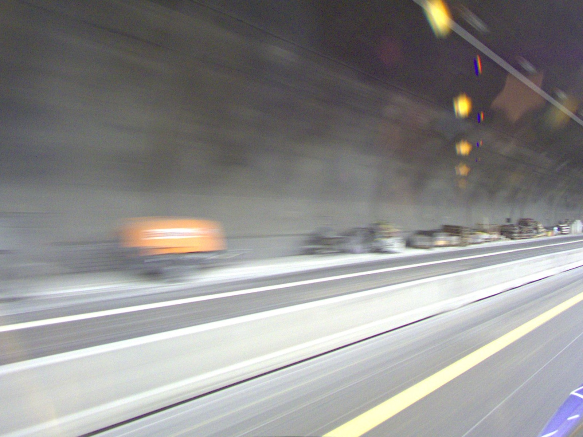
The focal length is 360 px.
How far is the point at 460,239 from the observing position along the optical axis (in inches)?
733

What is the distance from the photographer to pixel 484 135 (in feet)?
63.5

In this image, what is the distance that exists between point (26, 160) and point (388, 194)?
45.6 ft

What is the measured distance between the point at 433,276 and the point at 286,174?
20.3 feet

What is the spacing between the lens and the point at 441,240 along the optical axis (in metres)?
17.7

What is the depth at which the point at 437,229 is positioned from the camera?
2017 centimetres

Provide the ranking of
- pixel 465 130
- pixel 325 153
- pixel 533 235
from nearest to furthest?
pixel 325 153, pixel 465 130, pixel 533 235

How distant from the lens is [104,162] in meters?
9.17

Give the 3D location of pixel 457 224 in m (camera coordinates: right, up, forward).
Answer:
(8.81, -0.33, 19.20)

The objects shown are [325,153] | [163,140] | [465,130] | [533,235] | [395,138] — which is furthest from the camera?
[533,235]

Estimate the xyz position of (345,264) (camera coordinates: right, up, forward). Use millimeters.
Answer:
(1695, -1388, 11352)

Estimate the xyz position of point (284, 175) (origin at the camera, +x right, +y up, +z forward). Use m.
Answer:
(-0.24, 1.49, 12.93)

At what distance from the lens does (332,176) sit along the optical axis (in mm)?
14437

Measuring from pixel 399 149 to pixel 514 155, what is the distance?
1177 cm

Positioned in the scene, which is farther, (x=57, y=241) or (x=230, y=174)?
(x=230, y=174)

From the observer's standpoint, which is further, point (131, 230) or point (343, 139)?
point (343, 139)

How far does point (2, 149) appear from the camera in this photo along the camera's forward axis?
25.7ft

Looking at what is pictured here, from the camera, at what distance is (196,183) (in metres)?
10.9

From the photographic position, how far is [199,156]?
10.7 meters

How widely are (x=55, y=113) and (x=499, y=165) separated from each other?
23807 mm

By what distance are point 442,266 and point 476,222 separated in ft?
47.6

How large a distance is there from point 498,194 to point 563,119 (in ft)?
19.9

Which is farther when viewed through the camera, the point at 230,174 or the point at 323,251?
the point at 323,251
